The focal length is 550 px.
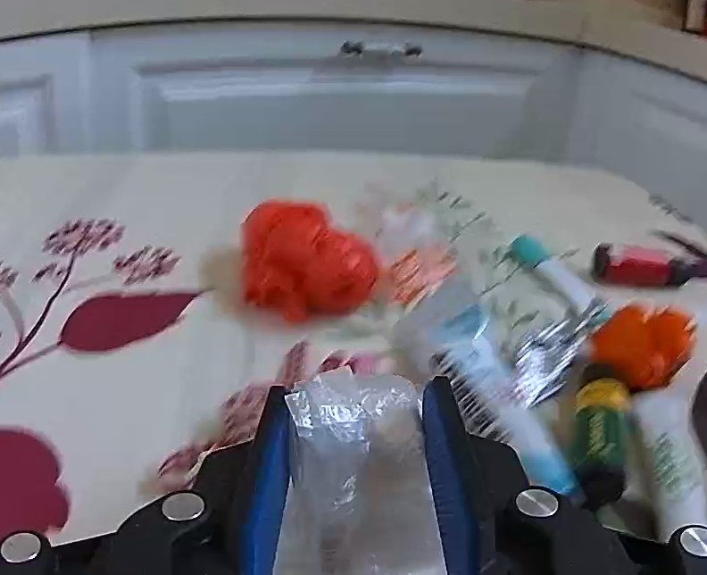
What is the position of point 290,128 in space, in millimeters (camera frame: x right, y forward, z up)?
(-87, 727, 218)

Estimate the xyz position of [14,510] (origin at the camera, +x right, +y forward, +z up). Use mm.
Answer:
(-121, 157, -81)

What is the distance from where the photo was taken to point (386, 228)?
29.0 cm

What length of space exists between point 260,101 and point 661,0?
3.014ft

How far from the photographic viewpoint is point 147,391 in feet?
0.72

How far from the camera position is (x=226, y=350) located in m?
0.25

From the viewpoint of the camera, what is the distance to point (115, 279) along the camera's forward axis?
0.29 meters

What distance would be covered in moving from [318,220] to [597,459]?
0.18 meters

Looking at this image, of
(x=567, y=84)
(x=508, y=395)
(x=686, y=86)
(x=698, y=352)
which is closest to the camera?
(x=508, y=395)

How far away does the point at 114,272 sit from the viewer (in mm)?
300

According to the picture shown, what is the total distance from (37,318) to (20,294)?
0.03 meters

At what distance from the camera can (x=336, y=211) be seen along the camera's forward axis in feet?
1.30

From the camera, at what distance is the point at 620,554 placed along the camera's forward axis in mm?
69

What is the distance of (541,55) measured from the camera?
82.9cm

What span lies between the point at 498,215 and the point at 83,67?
0.51m

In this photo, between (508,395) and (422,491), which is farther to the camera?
(508,395)

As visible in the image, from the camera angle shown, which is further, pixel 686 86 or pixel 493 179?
pixel 686 86

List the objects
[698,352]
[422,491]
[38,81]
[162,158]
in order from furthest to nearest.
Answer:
1. [38,81]
2. [162,158]
3. [698,352]
4. [422,491]

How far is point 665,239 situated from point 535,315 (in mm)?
198

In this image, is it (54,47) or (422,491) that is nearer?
(422,491)

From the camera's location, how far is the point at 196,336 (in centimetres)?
25.6

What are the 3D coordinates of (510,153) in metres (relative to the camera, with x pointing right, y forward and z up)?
(0.274, 0.910, 0.233)

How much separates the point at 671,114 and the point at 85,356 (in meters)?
0.85
